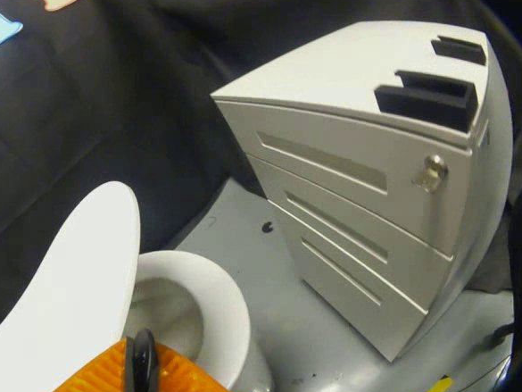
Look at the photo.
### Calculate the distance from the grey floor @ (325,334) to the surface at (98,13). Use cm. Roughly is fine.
143 cm

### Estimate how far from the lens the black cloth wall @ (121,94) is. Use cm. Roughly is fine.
95 cm

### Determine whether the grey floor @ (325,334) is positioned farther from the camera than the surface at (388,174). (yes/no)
Yes

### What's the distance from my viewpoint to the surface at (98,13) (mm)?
811 mm

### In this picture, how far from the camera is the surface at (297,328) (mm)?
684 mm

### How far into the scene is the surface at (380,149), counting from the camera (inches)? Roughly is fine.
9 in

